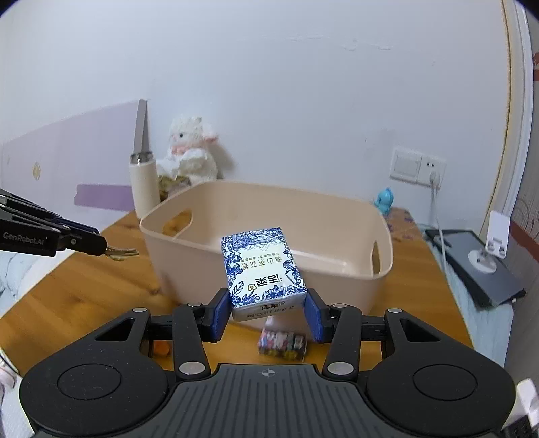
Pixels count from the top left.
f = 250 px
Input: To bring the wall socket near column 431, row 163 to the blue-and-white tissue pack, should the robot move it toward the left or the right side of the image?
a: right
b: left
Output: b
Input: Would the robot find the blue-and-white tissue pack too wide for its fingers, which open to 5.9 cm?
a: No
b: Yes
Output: a
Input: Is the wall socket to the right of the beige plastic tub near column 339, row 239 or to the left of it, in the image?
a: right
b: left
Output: a
